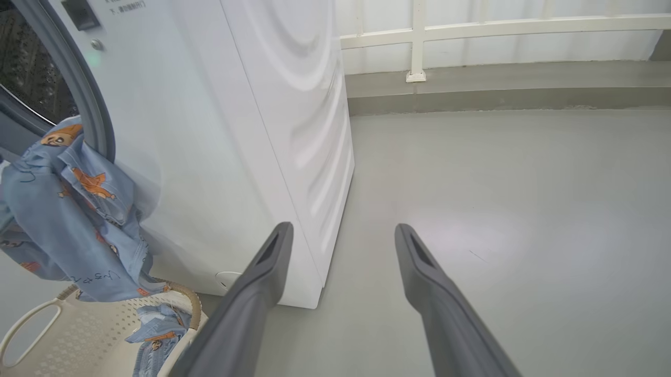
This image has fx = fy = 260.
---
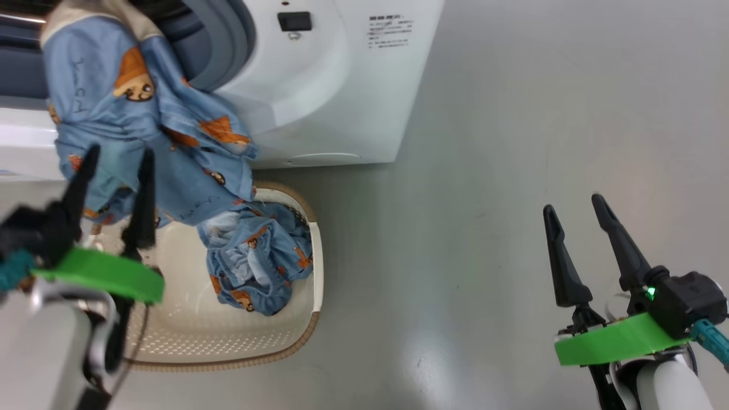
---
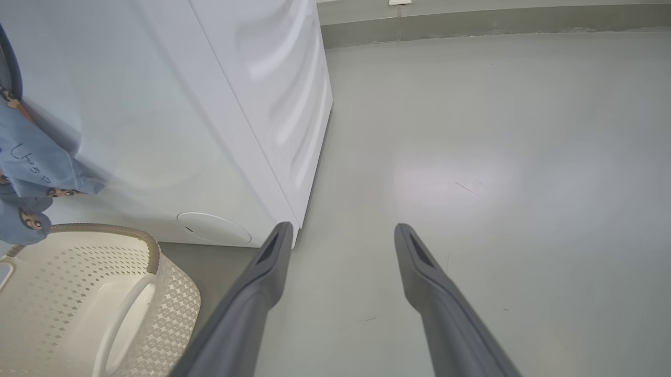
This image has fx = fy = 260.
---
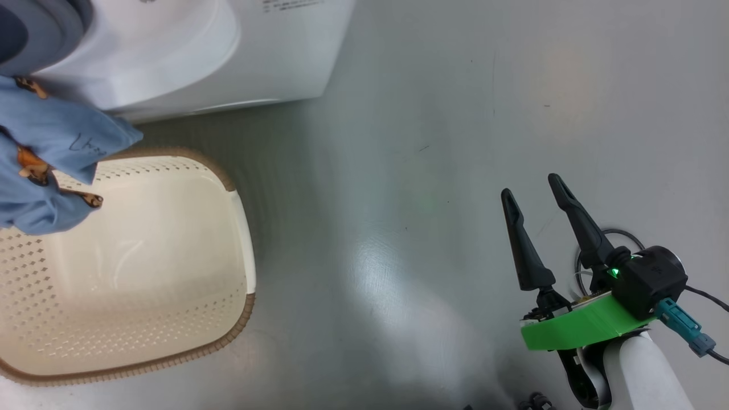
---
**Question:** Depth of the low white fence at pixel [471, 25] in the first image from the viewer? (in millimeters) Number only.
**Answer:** 784

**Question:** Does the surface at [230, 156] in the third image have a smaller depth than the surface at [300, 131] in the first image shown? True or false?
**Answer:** true

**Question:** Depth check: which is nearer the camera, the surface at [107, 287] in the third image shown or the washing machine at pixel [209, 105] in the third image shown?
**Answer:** washing machine at pixel [209, 105] in the third image shown

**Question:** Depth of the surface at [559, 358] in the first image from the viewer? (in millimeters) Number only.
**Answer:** 334

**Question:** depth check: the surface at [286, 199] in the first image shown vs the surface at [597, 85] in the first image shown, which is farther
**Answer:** surface at [597, 85] in the first image shown

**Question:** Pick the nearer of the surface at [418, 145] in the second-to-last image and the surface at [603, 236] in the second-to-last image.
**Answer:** surface at [603, 236] in the second-to-last image

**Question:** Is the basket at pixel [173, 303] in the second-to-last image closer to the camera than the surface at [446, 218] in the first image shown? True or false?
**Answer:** true

